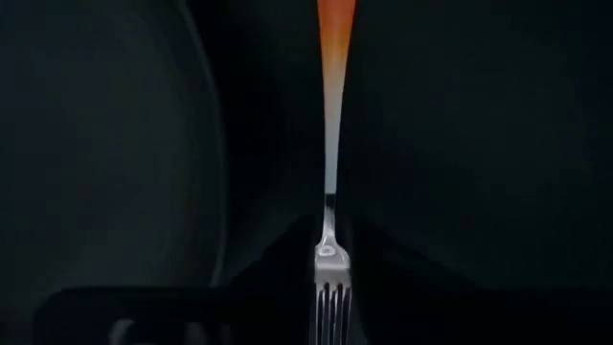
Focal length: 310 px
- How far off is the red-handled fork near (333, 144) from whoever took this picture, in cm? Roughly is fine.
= 13
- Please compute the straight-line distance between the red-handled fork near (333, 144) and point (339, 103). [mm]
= 17
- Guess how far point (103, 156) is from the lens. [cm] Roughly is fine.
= 14
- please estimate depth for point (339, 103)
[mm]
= 128
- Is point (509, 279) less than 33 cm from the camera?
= Yes.
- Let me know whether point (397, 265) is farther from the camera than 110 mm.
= No.
